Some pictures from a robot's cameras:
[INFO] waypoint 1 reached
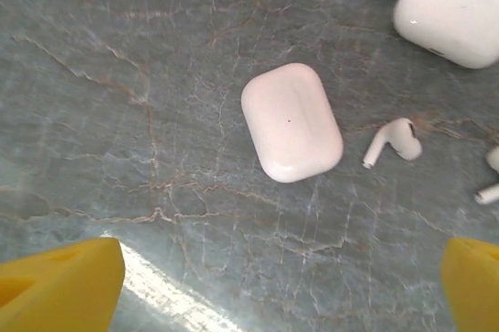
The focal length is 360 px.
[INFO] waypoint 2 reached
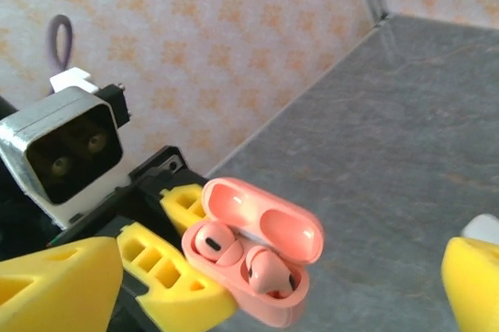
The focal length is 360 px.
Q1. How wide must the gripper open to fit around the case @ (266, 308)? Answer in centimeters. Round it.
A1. 6

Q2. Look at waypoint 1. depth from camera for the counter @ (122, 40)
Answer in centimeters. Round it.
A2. 22

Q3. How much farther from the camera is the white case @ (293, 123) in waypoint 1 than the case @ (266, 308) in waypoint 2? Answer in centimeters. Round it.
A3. 4

